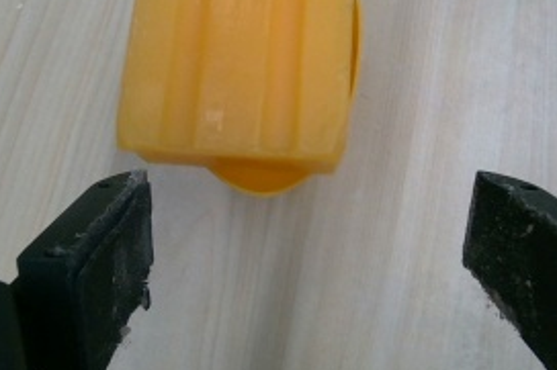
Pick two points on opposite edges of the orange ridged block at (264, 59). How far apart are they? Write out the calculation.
Real size ≈ 6.9 cm
Edge pixels: (127, 59), (353, 59)
Size in the image = 353 - 127 = 226 px
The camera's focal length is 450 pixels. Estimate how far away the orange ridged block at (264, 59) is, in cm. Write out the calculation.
Distance = focal length · real size / size in the image = 450 · 6.9 / 226 = 13.7 cm
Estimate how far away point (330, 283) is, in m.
0.20
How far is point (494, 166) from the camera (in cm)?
20.5
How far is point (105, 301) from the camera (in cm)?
7.4
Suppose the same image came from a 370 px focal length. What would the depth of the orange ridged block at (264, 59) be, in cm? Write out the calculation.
Distance = focal length · real size / size in the image = 370 · 6.9 / 226 = 11.3 cm
